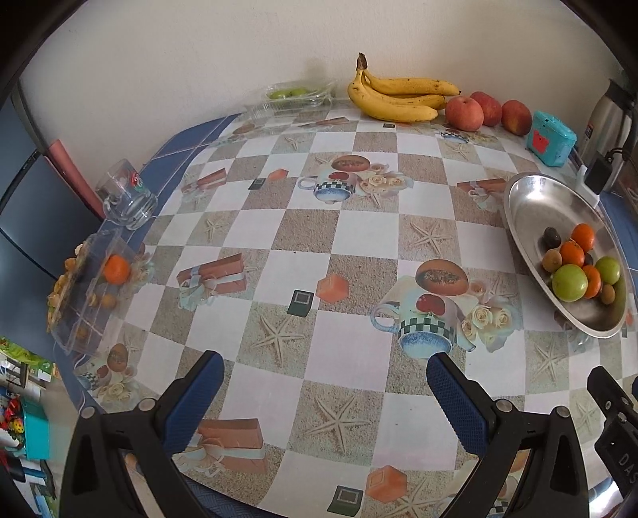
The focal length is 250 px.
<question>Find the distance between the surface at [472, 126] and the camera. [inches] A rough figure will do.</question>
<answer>12</answer>
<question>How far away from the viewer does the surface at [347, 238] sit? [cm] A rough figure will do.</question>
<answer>25</answer>
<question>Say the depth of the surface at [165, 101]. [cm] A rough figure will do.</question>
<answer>48</answer>
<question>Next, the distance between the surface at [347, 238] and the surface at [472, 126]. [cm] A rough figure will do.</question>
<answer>34</answer>
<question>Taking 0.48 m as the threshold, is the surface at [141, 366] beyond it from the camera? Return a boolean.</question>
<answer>false</answer>
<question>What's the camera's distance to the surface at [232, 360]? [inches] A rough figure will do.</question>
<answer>8</answer>
